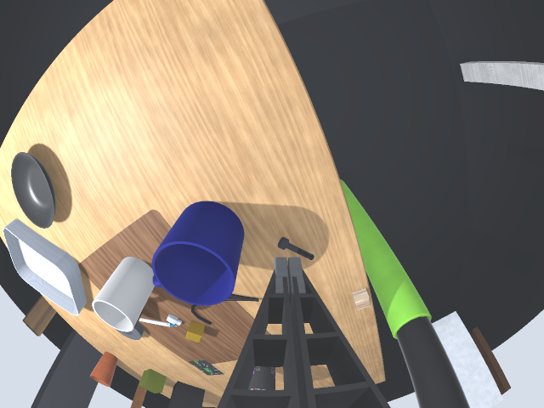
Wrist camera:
<question>From the tips of the fingers, how far is it to the plug @ column 173, row 320? Round it. Don't use digits.</question>
<answer>thirty-six centimetres</answer>
<question>What vertical jog, in the gripper's frame, puts the fingertips in line with the mug @ column 125, row 294? Round it. Don't use digits.</question>
<answer>fourteen centimetres down</answer>
<question>Sideways move to line up with the mug @ column 125, row 294, please. Round it. Don't use digits.</question>
<answer>twenty-one centimetres to the left</answer>
